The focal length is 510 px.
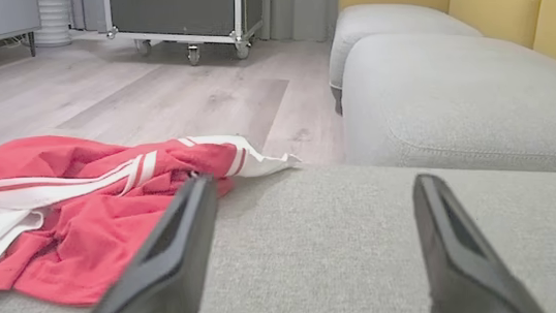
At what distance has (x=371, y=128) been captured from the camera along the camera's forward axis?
2.774 ft

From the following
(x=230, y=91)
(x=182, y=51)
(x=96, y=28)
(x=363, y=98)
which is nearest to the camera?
(x=363, y=98)

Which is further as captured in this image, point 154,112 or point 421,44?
point 154,112

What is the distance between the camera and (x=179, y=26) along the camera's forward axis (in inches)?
107.11

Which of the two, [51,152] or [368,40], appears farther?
[368,40]

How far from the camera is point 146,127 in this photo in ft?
5.888

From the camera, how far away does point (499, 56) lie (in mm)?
1164

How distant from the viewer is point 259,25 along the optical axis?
3.409 metres

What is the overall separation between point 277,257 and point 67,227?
0.138m

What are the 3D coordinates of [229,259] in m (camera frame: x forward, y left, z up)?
(0.335, 0.031, -0.068)

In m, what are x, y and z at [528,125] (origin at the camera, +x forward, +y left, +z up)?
(0.718, -0.369, 0.046)

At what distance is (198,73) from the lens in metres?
2.608

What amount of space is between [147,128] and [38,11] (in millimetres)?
1588

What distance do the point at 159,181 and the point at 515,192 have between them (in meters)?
0.304

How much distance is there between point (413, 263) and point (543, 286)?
79 millimetres

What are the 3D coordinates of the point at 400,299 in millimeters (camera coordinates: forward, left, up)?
(295, -73, -84)

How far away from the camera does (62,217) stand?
34.3 centimetres

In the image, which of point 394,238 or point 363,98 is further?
point 363,98

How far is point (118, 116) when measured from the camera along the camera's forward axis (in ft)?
6.253

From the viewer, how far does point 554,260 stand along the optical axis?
1.066 feet

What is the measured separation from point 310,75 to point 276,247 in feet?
7.693

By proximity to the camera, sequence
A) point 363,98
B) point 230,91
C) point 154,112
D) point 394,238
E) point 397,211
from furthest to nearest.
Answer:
1. point 230,91
2. point 154,112
3. point 363,98
4. point 397,211
5. point 394,238

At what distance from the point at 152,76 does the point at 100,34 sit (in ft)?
4.649
